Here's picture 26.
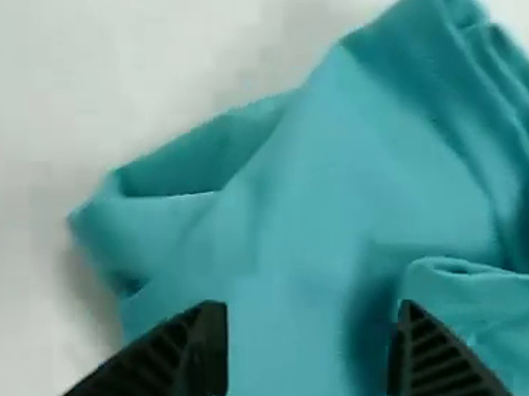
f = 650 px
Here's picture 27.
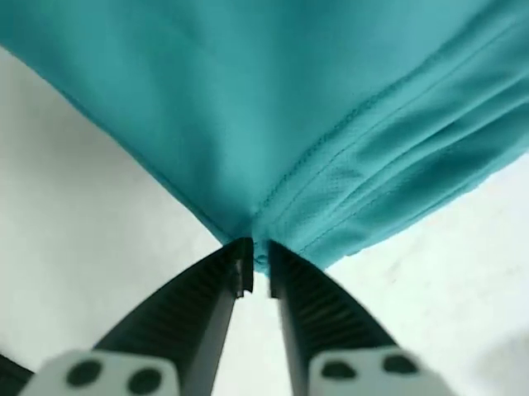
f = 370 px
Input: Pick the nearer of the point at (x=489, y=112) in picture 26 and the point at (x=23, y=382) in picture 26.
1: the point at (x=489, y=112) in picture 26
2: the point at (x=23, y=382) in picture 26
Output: 1
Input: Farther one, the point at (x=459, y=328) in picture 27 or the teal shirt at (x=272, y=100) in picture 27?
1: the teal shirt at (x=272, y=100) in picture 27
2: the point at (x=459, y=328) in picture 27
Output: 2
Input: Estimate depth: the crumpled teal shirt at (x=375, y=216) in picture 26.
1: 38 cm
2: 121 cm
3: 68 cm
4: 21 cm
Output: 4
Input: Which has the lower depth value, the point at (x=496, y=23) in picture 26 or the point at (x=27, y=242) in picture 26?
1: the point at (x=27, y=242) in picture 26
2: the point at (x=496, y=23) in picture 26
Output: 2
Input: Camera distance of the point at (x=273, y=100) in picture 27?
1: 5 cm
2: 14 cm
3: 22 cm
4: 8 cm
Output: 2
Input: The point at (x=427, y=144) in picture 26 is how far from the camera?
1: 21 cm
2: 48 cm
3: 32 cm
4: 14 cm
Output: 1
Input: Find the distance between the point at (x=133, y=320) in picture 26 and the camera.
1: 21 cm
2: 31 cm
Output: 1
